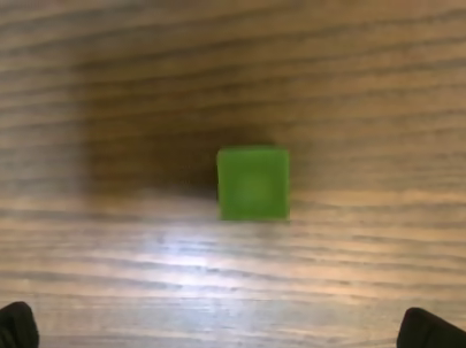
[INFO] the small green plastic cube offset from gripper (L/R): 13 millimetres right
[INFO] fingers to the small green plastic cube forward along the gripper's axis: 58 millimetres
[INFO] Image vertical correction to aim the gripper at the small green plastic cube: up
